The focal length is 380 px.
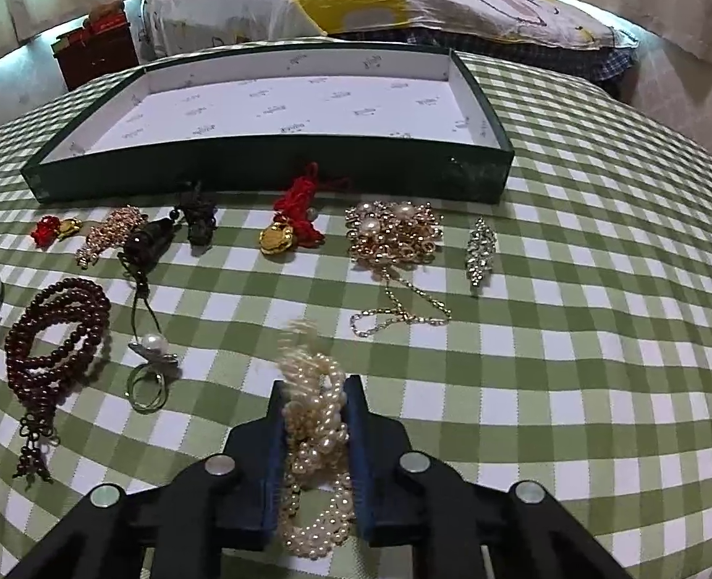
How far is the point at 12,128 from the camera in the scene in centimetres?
38.0

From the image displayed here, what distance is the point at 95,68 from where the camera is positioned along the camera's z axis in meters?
1.463

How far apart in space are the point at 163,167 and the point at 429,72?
0.267 meters

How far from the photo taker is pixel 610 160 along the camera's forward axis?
254 millimetres

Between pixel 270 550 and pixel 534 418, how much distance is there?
10.0 cm

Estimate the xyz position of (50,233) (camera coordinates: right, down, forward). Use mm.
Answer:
(-192, -38, 182)

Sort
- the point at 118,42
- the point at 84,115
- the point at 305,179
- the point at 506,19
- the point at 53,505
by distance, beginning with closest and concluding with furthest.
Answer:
1. the point at 53,505
2. the point at 305,179
3. the point at 84,115
4. the point at 506,19
5. the point at 118,42

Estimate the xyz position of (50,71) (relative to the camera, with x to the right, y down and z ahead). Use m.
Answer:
(-1.861, -1.420, 1.495)

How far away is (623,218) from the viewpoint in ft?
0.666

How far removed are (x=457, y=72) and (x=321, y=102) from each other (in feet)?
0.413

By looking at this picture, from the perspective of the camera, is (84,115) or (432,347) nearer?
(432,347)

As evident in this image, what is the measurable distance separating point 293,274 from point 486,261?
0.282ft

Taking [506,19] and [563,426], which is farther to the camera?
[506,19]

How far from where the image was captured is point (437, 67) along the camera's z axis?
319mm

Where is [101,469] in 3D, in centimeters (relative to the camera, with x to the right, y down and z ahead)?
(-9.1, 6.6, 10.3)

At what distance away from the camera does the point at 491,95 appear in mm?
318

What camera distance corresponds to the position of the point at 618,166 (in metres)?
0.250

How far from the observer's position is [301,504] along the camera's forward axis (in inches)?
4.05

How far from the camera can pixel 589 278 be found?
0.549ft

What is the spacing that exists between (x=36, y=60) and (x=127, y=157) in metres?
2.554

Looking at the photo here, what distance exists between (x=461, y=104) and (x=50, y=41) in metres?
2.604

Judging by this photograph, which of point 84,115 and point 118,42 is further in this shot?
point 118,42

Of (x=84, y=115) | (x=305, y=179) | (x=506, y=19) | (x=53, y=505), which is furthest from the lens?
(x=506, y=19)
